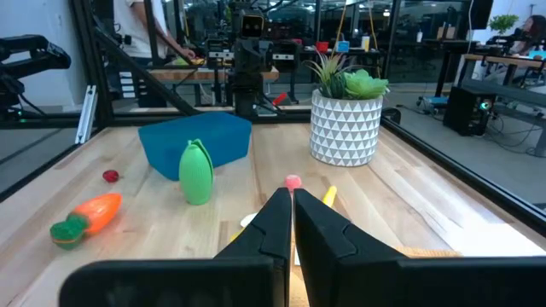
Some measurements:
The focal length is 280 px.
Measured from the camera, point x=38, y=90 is 3.2 m away.
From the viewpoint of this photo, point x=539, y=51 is 2.6 m away.
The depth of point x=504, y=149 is 2.6 m.
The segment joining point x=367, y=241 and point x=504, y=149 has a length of 3.4 m.
